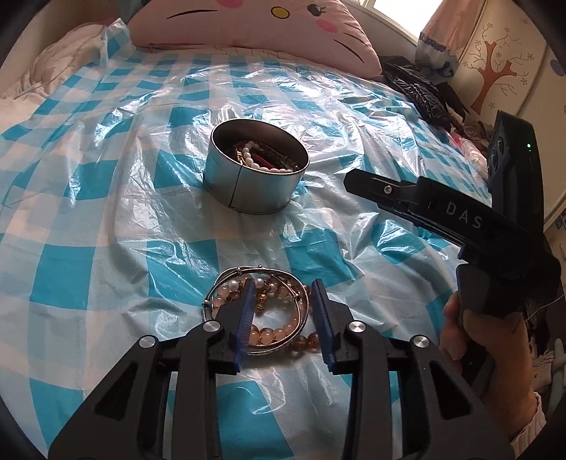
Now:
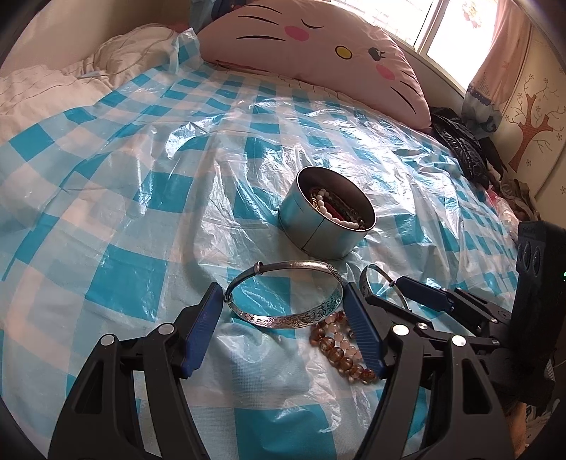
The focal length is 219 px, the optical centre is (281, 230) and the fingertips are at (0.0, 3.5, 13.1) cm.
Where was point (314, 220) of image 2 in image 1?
[232, 172]
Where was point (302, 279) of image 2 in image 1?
[229, 238]
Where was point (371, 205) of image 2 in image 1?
[304, 148]
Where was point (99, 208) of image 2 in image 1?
[36, 213]
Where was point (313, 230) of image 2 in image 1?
[235, 183]
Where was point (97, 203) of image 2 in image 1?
[33, 209]
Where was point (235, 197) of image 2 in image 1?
[155, 168]
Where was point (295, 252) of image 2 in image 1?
[221, 211]
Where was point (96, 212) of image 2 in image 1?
[33, 217]
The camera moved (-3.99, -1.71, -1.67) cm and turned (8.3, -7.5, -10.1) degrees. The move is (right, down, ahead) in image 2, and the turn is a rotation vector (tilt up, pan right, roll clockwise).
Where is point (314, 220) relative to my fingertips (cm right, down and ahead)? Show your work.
In image 1: (232, 172)
Lens distortion: small
With the camera's turn undone = (232, 172) rotated by (-8.3, 7.5, 10.1) degrees = (270, 201)
Parallax in x = 270 - 314 = -44 px
Pixels from centre = 270 - 281 = -11 px
Depth = (focal length × move right - pixels from centre × move ahead) / parallax = (219 × (-3.99) - (-11) × (-1.67)) / (-44) = (-873.81 - 18.37) / (-44) = -892.18 / (-44) = 20.3 cm
Right of the camera = (x - centre x) × depth / focal length = (314 - 281) × 20.3 / 219 = 3.1 cm
Down from the camera = (y - centre y) × depth / focal length = (220 - 230) × 20.3 / 219 = -0.9 cm
Offset = (right, down, depth) - fingertips = (3.1, -0.9, 20.3) - (0.0, 3.5, 13.1) = (3.1, -4.4, 7.2) cm
Is that point where the fingertips would close? no
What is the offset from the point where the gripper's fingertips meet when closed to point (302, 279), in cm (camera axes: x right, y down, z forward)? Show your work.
In image 1: (229, 238)
Lens distortion: small
With the camera's turn undone = (229, 238) rotated by (-8.3, 7.5, 10.1) degrees = (255, 263)
Parallax in x = 255 - 302 = -47 px
Pixels from centre = 255 - 281 = -26 px
Depth = (focal length × move right - pixels from centre × move ahead) / parallax = (219 × (-3.99) - (-26) × (-1.67)) / (-47) = (-873.81 - 43.42) / (-47) = -917.23 / (-47) = 19.5 cm
Right of the camera = (x - centre x) × depth / focal length = (302 - 281) × 19.5 / 219 = 1.9 cm
Down from the camera = (y - centre y) × depth / focal length = (279 - 230) × 19.5 / 219 = 4.4 cm
Offset = (right, down, depth) - fingertips = (1.9, 4.4, 19.5) - (0.0, 3.5, 13.1) = (1.9, 0.9, 6.4) cm
Is that point where the fingertips would close? no
